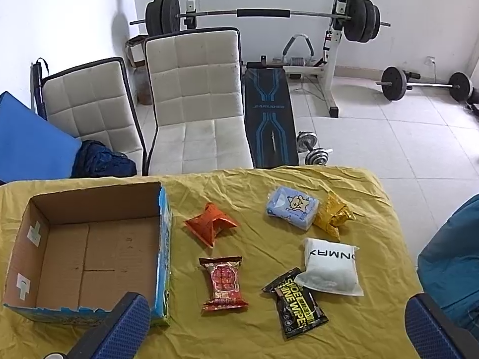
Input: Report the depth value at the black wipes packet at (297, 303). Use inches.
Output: About 21.6 in from the camera.
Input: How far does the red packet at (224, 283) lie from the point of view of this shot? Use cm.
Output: It's 56.5 cm away.
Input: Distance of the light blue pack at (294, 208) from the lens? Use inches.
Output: About 25.4 in.
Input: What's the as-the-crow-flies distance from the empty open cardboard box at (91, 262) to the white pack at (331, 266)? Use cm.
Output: Roughly 50.0 cm.
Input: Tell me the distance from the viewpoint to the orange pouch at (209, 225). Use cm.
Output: 61.1 cm or so.
